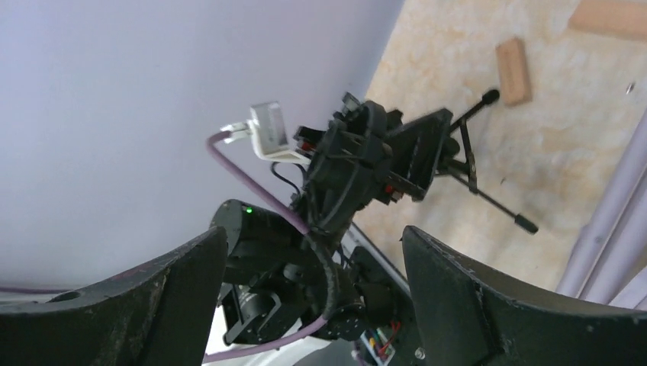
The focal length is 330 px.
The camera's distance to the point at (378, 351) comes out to 0.477 m.
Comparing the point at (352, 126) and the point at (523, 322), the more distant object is the point at (352, 126).
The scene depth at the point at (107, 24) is 0.429 m.
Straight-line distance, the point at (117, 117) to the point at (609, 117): 0.599 m.
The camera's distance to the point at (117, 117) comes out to 0.486 m.
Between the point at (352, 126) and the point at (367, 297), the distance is 0.263 m.
